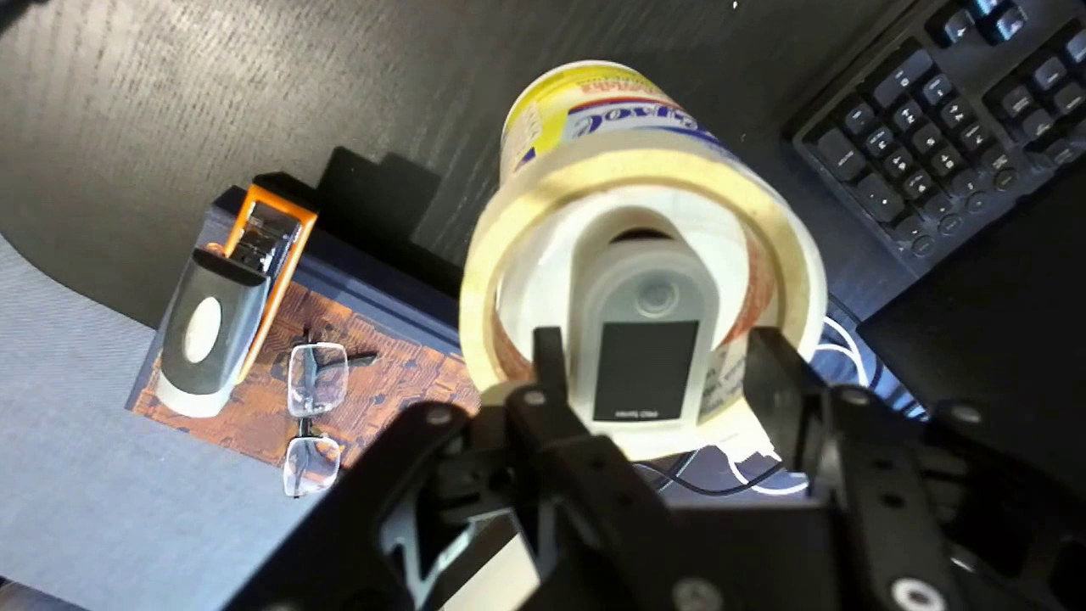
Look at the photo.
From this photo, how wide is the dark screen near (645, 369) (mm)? It's about 26 mm across.
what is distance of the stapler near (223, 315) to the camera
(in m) 0.272 m, roughly.
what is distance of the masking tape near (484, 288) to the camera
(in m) 0.167 m from the camera.
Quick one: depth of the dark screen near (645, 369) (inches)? I'd estimate 6.7 in.
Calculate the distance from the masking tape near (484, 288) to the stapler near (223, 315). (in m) About 0.162 m.
